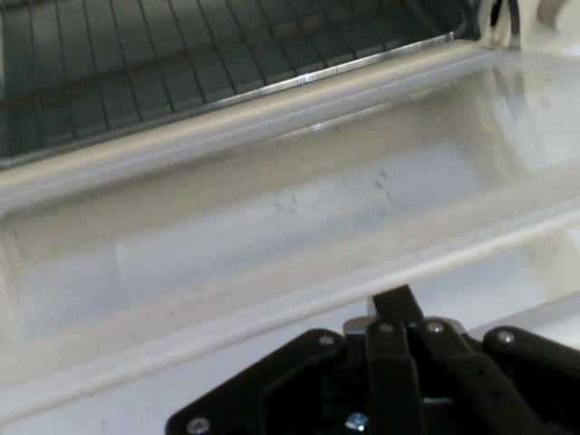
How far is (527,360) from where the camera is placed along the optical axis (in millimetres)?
124

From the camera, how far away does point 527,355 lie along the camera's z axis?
125 mm

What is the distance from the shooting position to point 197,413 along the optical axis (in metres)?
0.105

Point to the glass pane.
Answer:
(273,218)

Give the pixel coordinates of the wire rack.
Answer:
(182,63)
